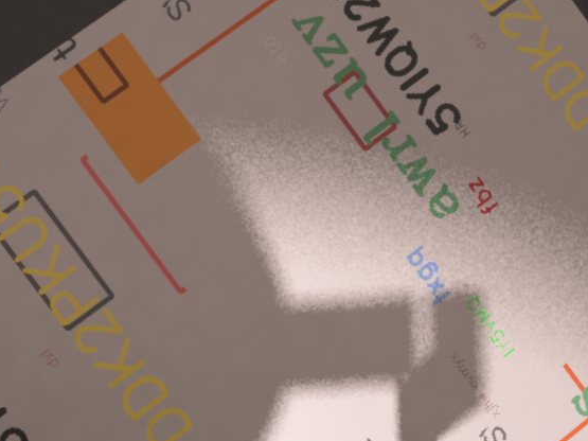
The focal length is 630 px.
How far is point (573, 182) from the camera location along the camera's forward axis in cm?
17.7

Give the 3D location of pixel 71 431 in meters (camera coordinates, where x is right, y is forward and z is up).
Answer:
(-0.055, 0.154, -0.053)

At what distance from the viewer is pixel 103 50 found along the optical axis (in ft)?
0.521

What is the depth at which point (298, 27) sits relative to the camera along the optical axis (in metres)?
0.167

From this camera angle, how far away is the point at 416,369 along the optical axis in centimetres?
16.9

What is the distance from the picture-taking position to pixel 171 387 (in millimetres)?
158

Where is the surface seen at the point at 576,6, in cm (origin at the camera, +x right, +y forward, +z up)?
(7.7, 18.0, 5.8)

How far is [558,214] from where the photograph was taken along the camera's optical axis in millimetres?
176

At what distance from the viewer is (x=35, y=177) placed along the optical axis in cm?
15.5

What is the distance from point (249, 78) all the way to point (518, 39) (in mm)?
74

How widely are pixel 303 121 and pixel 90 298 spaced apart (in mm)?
71

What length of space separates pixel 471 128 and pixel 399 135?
2.0cm

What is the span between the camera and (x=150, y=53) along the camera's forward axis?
0.161 metres

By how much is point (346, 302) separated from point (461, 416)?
1.67 inches

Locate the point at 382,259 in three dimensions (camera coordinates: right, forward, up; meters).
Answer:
(0.023, 0.168, -0.010)

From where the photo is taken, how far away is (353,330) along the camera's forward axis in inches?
6.55
